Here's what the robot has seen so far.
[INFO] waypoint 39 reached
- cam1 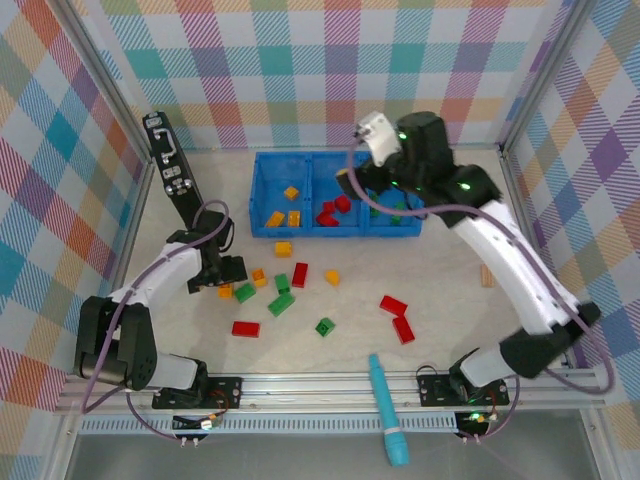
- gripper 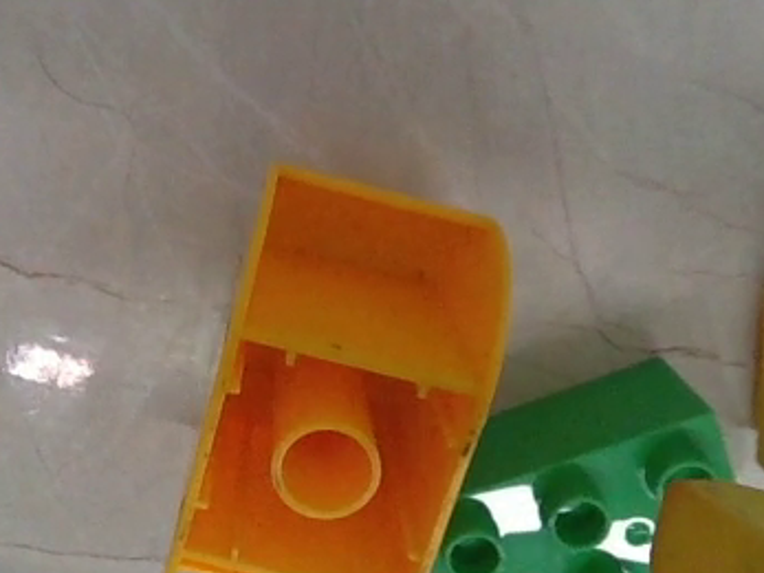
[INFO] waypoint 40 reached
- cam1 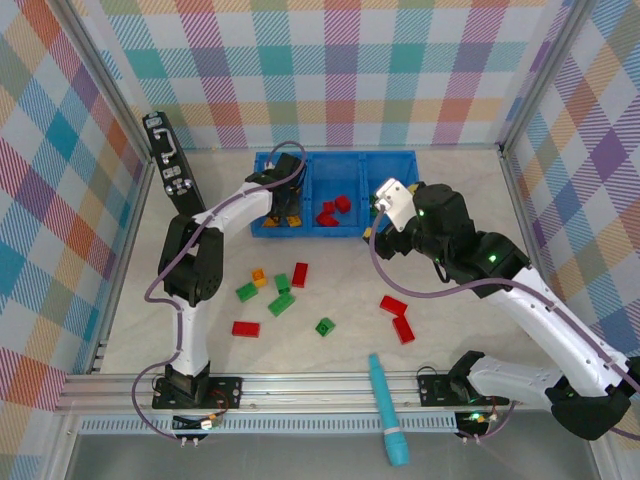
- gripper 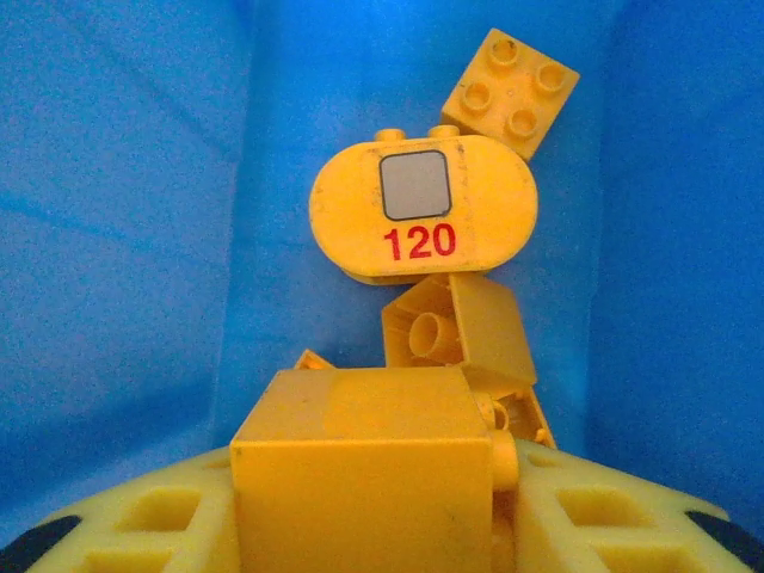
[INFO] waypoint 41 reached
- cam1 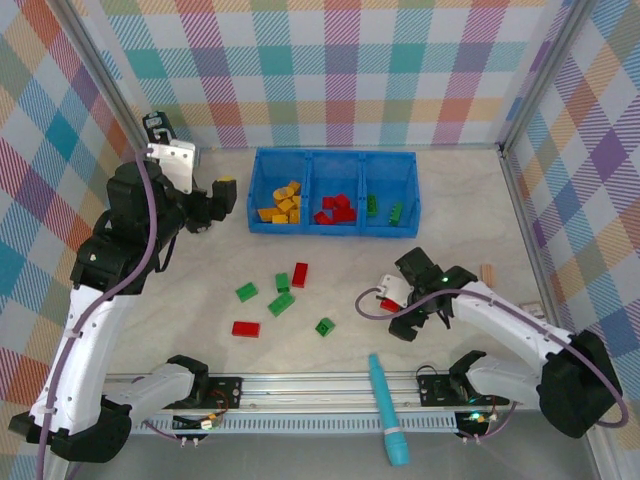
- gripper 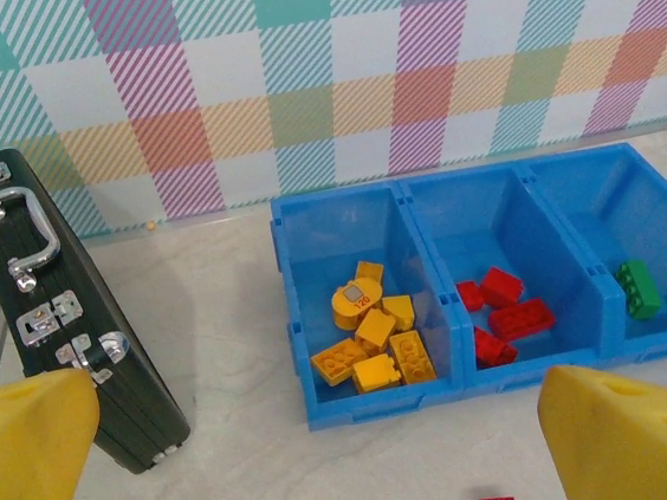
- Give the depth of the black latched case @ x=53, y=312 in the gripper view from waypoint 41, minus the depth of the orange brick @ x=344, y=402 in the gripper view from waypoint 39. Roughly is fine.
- 8 inches
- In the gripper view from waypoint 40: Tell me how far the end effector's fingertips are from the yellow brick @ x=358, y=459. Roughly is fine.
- about 1 inch
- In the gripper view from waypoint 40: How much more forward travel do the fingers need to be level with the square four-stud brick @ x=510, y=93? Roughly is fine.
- about 3 inches
